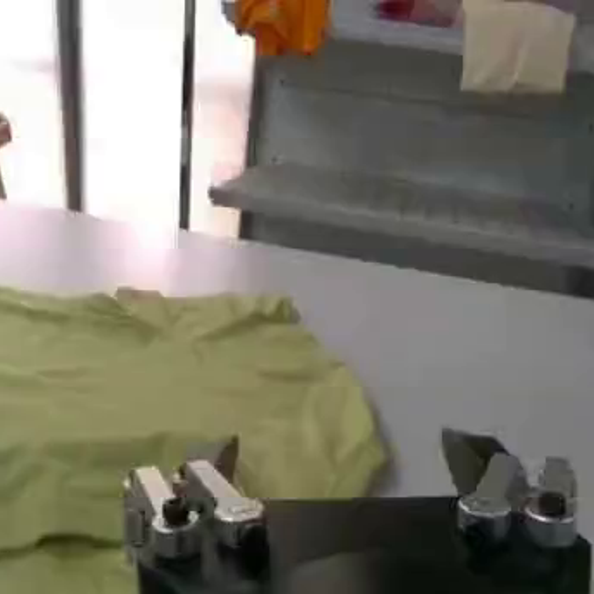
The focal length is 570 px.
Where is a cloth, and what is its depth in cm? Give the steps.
Position in the image: (518, 33)
Opposite edges: (466, 46), (569, 48)
Span in the image = √((569 - 466)² + (48 - 46)²) = 103 px
Physical span ≈ 18.7 cm
Distance from the camera = focal length · physical span / span in the image = 570 · 18.7 / 103 = 103.5 cm
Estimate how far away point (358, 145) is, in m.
1.511
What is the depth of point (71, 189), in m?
1.947
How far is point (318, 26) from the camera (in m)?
1.080
